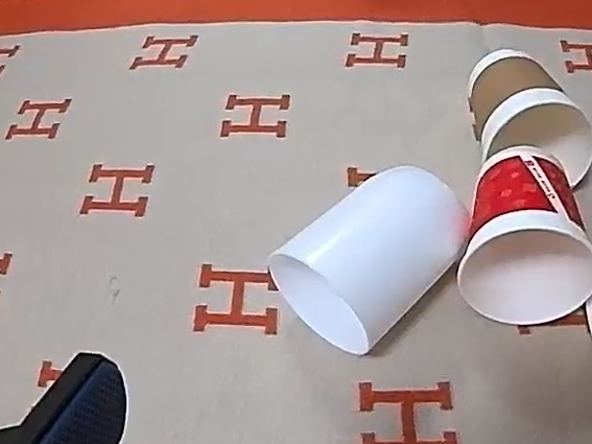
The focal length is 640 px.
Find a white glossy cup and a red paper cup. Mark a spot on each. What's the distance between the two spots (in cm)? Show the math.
White glossy cup: at (362, 265), depth ~ 29.5 cm
Red paper cup: at (530, 265), depth ~ 31.1 cm
Offset in the image plane ~ 8.2 cm
Depth offset = 31.1 - 29.5 = 1.6 cm
Straight-line distance = sqrt(offset in the image plane**2 + depth offset**2) = sqrt(8.2**2 + 1.6**2) = 8.4 cm
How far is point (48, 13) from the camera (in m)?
0.536
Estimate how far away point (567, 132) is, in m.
0.363
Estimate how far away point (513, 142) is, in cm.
35.9
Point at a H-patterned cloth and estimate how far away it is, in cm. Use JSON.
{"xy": [37, 181], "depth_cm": 39.2}
